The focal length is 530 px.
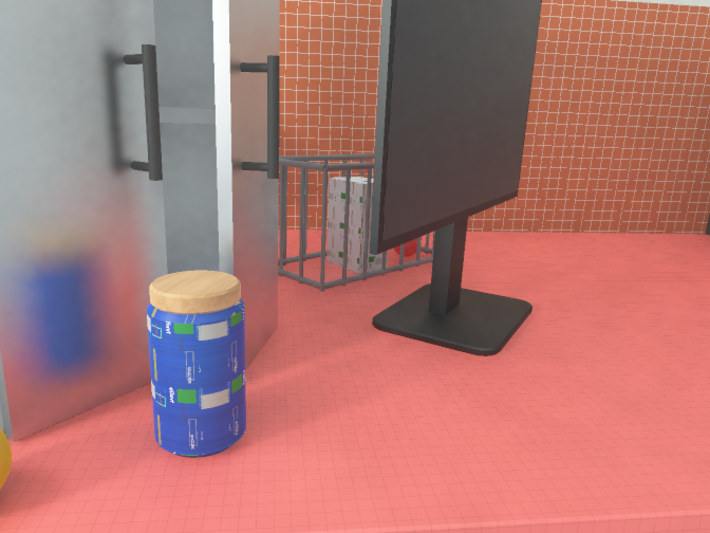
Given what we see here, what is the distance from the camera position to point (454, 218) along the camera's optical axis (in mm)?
664

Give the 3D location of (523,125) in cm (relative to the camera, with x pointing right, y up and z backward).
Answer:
(27.6, 23.1, -88.2)

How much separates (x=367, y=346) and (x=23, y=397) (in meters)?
0.359

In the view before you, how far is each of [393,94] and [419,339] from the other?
1.034 feet

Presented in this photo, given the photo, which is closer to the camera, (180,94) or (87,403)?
(87,403)

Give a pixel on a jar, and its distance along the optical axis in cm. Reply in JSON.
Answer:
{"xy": [197, 362], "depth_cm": 38.9}

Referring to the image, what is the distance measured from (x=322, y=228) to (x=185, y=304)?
44.4cm

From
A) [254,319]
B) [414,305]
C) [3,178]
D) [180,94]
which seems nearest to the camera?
[3,178]

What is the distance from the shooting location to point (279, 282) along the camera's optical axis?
34.20 inches

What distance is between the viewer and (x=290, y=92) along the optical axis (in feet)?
3.944

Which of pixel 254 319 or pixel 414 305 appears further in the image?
pixel 414 305

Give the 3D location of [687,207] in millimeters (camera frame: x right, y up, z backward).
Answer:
(872, 154, -1427)

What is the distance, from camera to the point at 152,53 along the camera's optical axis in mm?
420

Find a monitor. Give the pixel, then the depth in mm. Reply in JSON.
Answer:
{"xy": [450, 153], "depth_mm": 611}

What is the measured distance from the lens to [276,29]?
57.2cm

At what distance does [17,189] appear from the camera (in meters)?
0.386

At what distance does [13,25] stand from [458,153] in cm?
45.1

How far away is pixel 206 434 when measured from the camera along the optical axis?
40.7 cm

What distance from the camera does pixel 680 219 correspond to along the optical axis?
4.704 feet
